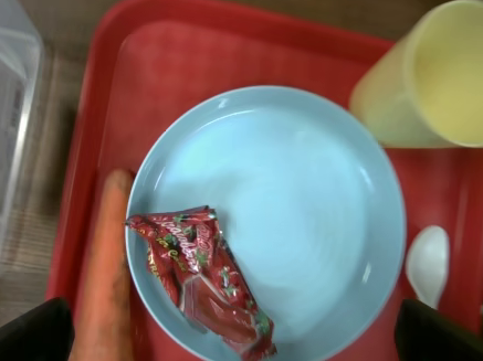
Aligning the TCP with the plate at x=314, y=212 requires a shift to the right.
Lining my fingers up with the red wrapper at x=205, y=282 takes a sideways move of 0.019 m left.
The plate at x=314, y=212 has a depth from the camera of 0.254 m.
The approach depth from the fingertips to the red wrapper at x=205, y=282 is about 0.105 m.
